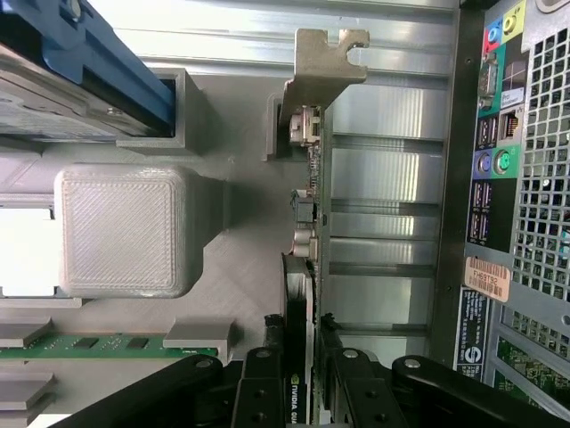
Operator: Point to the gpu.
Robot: x=305, y=268
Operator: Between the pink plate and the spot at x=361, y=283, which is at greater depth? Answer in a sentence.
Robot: I can't answer that: there isn't a pink plate in the photo.
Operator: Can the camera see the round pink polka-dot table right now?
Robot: No.
